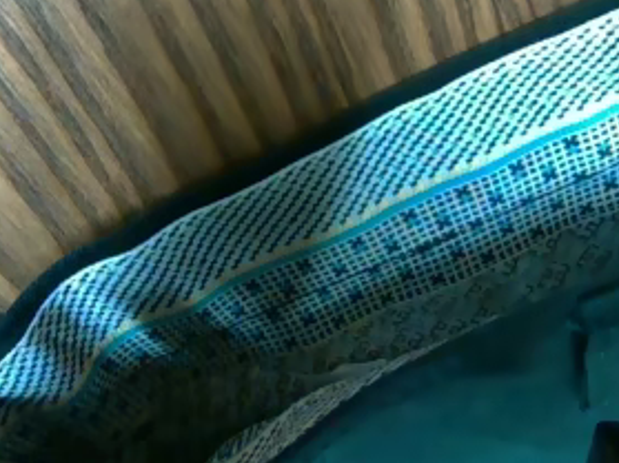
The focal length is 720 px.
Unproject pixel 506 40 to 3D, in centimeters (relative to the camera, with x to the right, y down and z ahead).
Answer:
(3.1, -3.0, 11.1)

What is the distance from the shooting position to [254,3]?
99 mm

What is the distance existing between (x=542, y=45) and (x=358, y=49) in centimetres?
2.9

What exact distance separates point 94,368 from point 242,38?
65mm

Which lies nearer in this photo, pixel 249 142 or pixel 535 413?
pixel 249 142

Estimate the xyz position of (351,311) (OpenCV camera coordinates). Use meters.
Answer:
(0.008, 0.014, 0.133)

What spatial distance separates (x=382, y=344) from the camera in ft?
0.458

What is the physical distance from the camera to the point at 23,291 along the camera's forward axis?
0.124 metres

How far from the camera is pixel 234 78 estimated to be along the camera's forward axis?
10.6 centimetres

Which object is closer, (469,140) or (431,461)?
(469,140)

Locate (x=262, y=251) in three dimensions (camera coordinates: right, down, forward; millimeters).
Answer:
(-8, 3, 121)

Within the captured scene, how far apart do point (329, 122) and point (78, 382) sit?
6.5 cm

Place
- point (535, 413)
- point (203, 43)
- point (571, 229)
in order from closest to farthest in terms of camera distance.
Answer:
point (203, 43) < point (571, 229) < point (535, 413)

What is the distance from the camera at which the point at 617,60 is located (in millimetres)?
114

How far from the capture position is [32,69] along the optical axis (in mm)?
99

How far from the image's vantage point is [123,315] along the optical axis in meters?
0.124

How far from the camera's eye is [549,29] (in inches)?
4.38

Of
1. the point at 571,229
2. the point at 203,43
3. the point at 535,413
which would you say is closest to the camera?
the point at 203,43

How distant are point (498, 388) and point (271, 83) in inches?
3.38

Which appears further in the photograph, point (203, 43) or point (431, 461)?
point (431, 461)

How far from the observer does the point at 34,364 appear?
5.00 inches

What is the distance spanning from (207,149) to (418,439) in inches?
3.40

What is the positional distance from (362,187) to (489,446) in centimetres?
7.9
